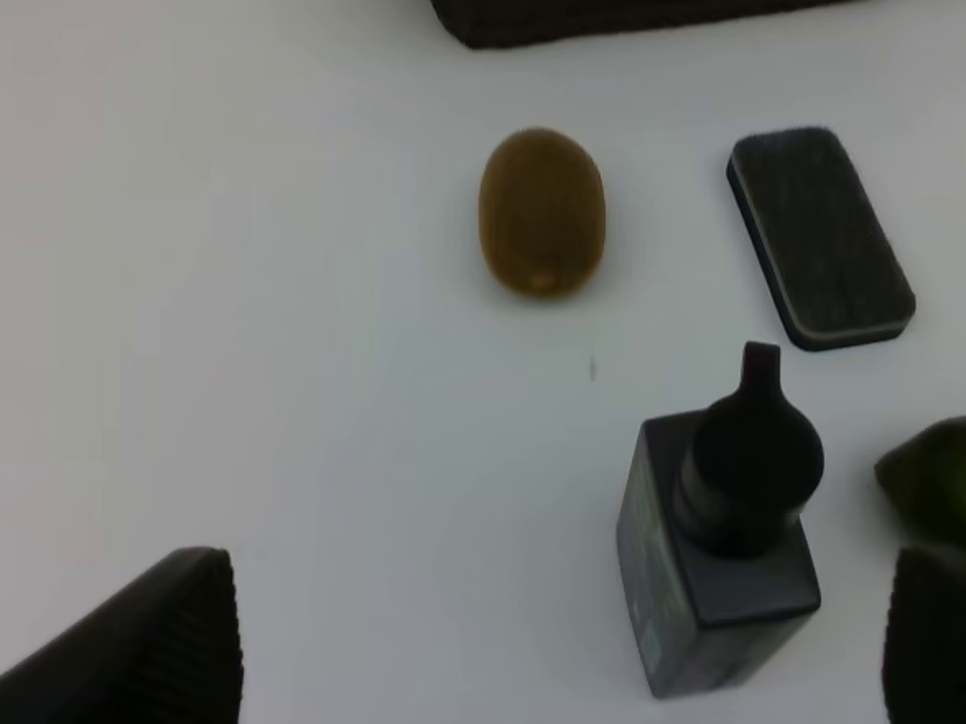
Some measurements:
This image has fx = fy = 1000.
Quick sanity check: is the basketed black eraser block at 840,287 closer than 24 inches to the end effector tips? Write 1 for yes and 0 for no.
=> 1
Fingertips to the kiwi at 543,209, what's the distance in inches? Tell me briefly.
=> I'd put it at 11.7 inches.
